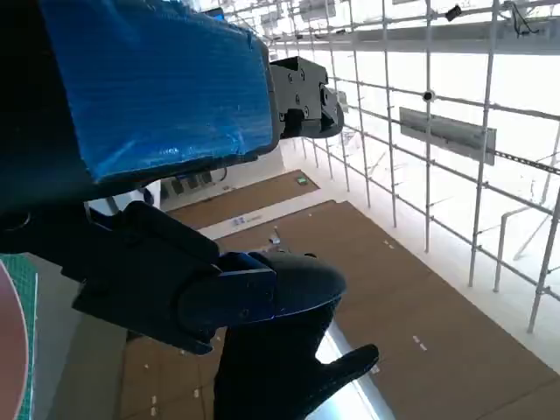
Q: Compute the depth of pixel (x=500, y=312) in camera coordinates. In feet, please. Round it. Return JSON.
A: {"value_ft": 8}
Q: Compute the depth of pixel (x=469, y=22) in camera coordinates. In feet, please. Round it. Return JSON.
A: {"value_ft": 8}
Q: Compute the depth of pixel (x=503, y=59) in camera coordinates. In feet, please. Round it. Return JSON.
A: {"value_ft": 7}
Q: Compute the depth of pixel (x=367, y=18) in camera coordinates. In feet, please. Round it. Return JSON.
A: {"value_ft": 11}
Q: Compute the depth of pixel (x=554, y=158) in camera coordinates. In feet, please. Round it. Return JSON.
A: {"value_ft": 7}
